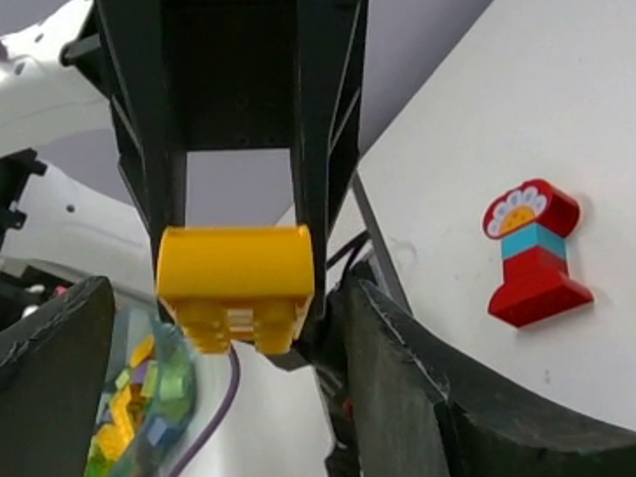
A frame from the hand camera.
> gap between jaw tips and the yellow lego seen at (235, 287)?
0.009 meters.
